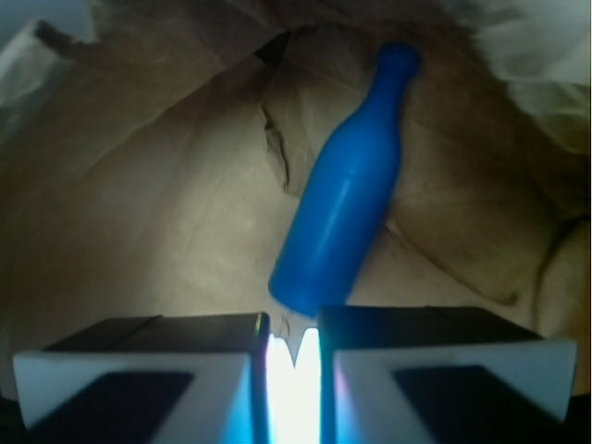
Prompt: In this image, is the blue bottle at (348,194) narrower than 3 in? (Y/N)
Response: Y

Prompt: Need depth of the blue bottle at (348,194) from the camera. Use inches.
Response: About 4.3 in from the camera.

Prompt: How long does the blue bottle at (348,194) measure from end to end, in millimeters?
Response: It's about 109 mm long.

